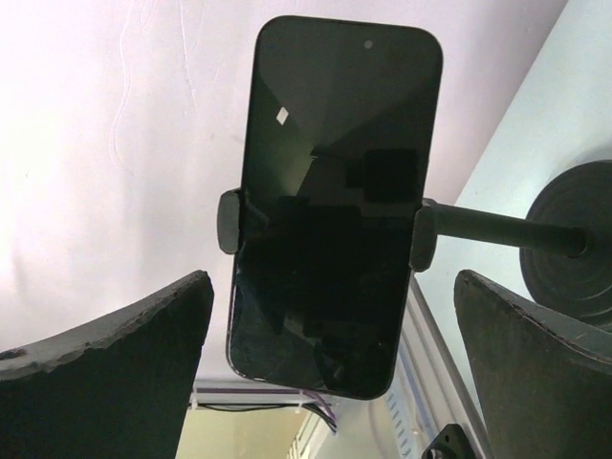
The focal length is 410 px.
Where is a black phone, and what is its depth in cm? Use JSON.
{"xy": [345, 78], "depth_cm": 15.2}
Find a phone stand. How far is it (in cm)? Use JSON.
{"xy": [604, 238], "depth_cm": 24.8}
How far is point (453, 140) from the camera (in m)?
0.44
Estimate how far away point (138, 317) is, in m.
0.10
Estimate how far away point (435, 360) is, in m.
0.42
